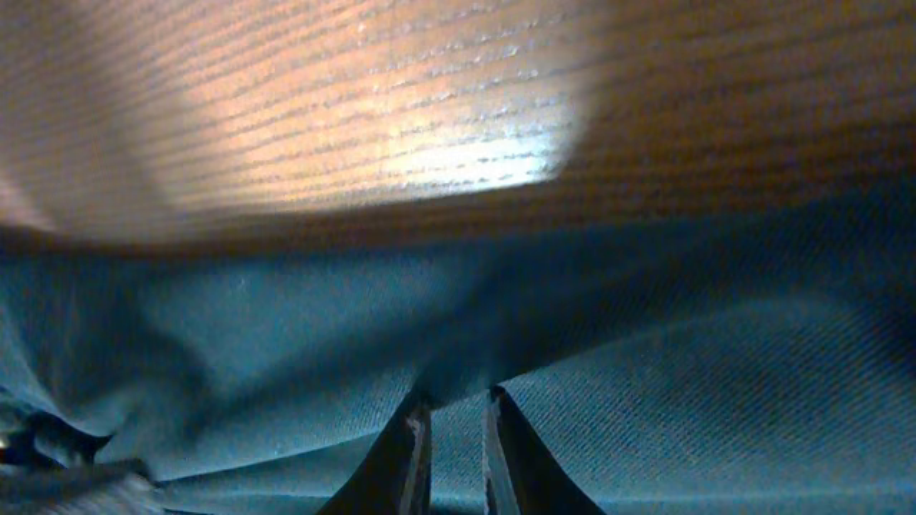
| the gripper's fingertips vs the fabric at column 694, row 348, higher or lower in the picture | Lower. |
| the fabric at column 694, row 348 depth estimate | 92 mm. |
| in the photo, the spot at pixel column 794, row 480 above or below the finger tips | Below. |
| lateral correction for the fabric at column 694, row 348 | Right. |
